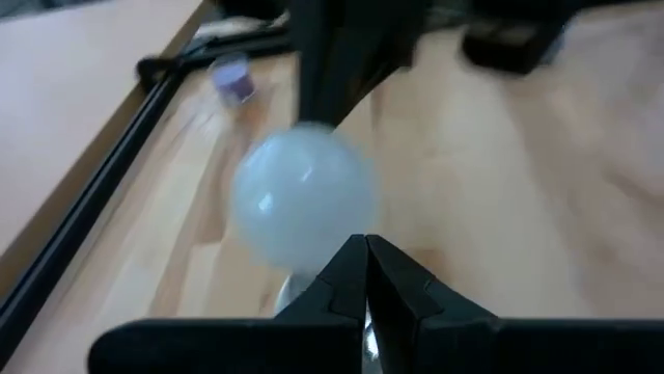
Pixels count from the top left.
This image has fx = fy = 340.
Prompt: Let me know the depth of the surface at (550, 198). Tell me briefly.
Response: Around 26.1cm.

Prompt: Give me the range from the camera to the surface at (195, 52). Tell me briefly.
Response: Depth: 52.4cm.

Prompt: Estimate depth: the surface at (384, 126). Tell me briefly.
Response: Its depth is about 35.5cm.

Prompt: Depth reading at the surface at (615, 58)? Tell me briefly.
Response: Its depth is about 36.3cm.

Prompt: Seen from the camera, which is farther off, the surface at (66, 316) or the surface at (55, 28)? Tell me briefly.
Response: Farther: the surface at (55, 28)

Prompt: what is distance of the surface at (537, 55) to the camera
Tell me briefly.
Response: Roughly 16.3cm from the viewpoint.

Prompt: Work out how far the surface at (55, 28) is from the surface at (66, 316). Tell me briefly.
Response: About 87.6cm.

